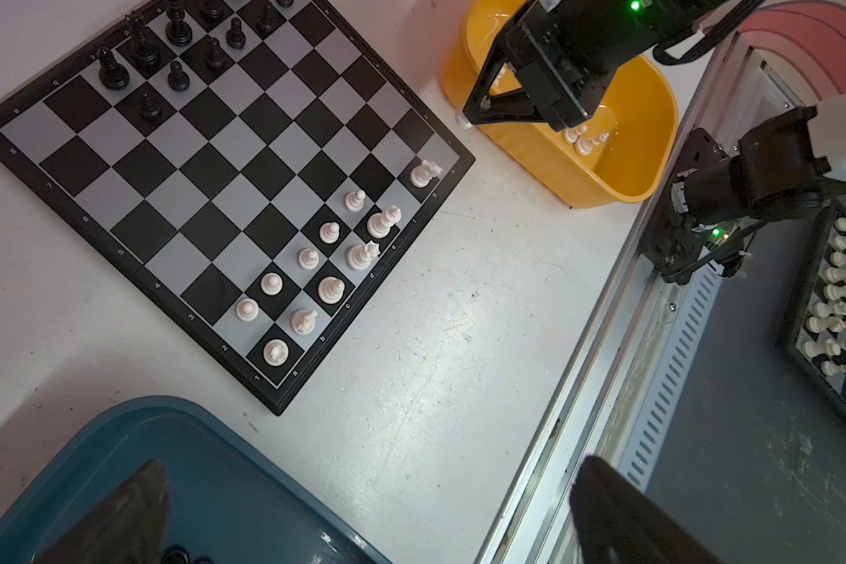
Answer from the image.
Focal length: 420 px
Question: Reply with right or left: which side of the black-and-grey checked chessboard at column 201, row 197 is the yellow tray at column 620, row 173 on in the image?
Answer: right

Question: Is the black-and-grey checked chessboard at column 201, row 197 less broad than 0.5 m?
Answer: yes

